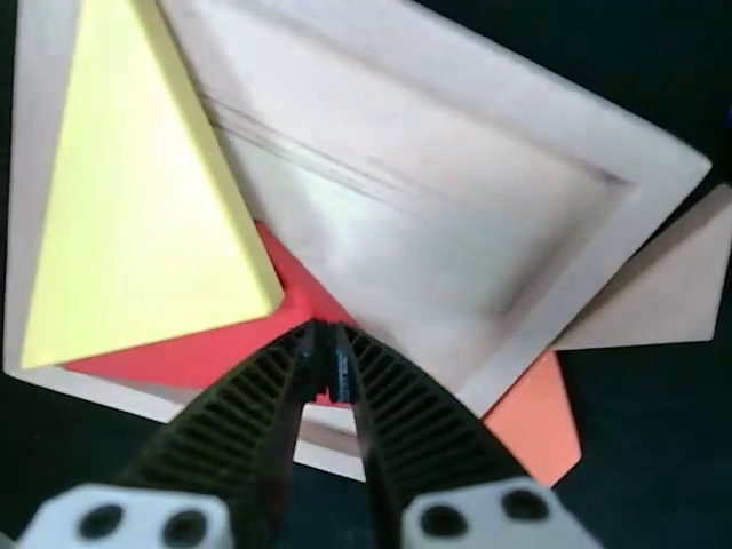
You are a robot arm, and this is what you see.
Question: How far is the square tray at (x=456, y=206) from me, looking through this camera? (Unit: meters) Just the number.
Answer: 0.109

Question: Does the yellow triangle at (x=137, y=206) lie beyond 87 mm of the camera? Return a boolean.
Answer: true

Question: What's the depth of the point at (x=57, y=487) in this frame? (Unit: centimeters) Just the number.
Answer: 18.2

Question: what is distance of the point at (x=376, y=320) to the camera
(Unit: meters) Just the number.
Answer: 0.129

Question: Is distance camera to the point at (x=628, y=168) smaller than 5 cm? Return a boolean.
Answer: false

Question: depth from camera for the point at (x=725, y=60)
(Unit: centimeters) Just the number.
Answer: 9.0

